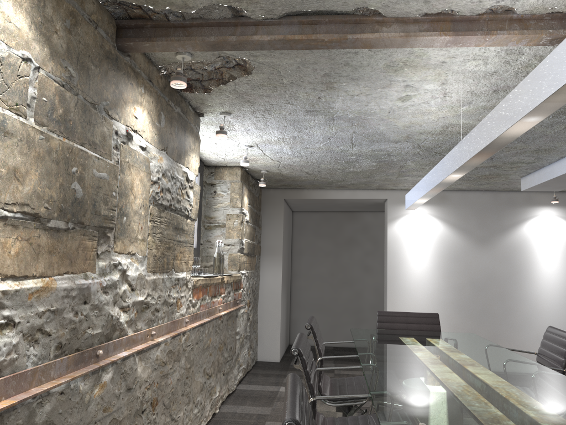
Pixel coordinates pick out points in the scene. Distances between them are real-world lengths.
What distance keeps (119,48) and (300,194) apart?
4251 millimetres

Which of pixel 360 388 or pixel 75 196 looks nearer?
pixel 75 196

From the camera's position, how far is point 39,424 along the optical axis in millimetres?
1512

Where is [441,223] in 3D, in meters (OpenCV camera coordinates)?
(1.94, 0.13, 5.99)

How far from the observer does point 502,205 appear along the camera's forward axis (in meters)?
5.95

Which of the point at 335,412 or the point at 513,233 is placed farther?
the point at 513,233

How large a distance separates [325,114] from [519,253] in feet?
12.7

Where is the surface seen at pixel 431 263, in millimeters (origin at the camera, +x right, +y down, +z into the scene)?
(1801, 620, 5948)

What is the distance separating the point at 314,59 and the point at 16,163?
1449mm

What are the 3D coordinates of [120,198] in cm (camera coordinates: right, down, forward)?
(-69, -6, 207)

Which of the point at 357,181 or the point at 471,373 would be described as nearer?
the point at 471,373

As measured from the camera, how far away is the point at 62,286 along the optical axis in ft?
5.28

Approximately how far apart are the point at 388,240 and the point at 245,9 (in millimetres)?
4516

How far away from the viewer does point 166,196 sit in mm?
2606

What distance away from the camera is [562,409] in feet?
5.44

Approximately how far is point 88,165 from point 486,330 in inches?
210

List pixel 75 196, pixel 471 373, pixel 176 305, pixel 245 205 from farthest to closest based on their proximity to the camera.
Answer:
pixel 245 205
pixel 176 305
pixel 471 373
pixel 75 196

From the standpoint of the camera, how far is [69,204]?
65.2 inches

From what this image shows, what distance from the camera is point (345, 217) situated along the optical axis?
24.5 ft

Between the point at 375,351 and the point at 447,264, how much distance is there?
355 centimetres

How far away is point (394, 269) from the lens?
5985 mm

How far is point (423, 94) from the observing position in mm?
2770

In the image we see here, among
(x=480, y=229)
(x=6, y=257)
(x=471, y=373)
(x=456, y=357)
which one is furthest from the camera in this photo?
(x=480, y=229)
